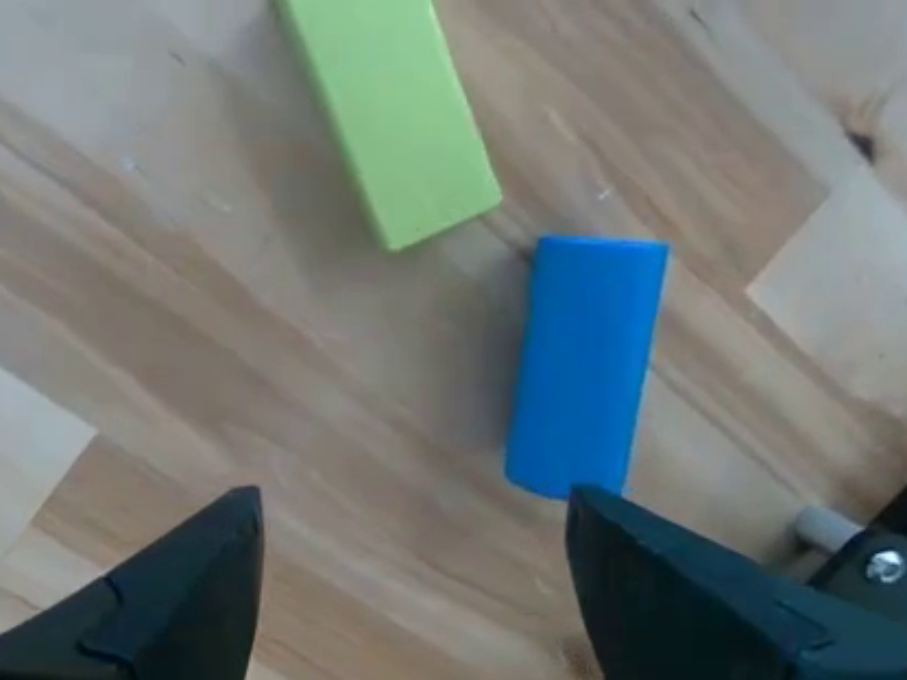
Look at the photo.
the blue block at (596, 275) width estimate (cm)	2.8
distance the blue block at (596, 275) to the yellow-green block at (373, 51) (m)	0.068
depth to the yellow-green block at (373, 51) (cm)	14.5
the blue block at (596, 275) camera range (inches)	6.2
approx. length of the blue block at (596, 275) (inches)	2.4
